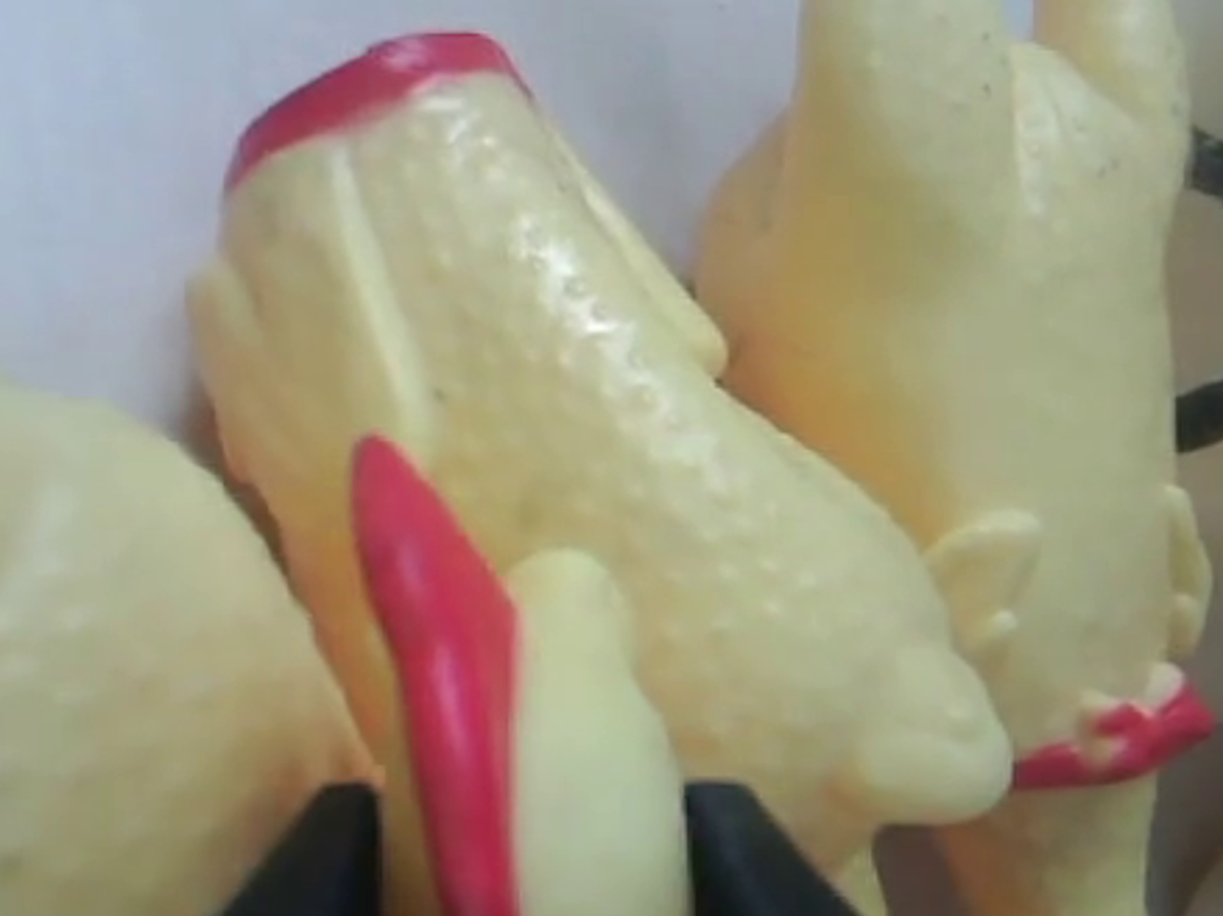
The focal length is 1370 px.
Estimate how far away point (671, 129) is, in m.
0.28
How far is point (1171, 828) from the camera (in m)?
0.30
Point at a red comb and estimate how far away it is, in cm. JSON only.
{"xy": [389, 71], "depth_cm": 18.0}
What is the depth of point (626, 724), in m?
0.10
